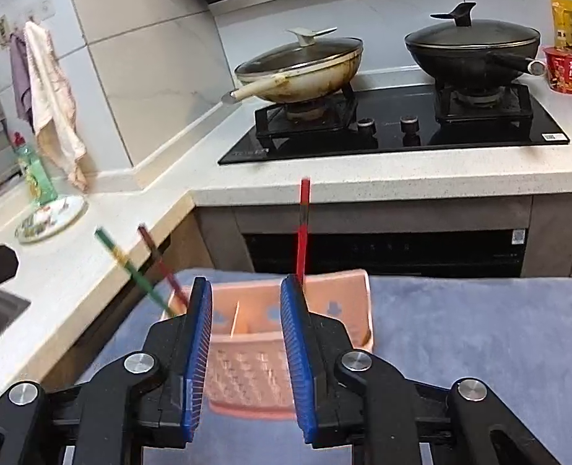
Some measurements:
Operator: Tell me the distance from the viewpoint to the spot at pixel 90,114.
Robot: 0.768 meters
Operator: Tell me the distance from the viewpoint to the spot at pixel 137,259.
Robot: 0.650 meters
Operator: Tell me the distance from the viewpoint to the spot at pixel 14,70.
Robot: 0.701 meters
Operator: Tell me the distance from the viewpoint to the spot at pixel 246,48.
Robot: 1.162 meters
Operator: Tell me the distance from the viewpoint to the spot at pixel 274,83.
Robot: 0.740 meters
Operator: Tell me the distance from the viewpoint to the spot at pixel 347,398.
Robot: 0.077 meters
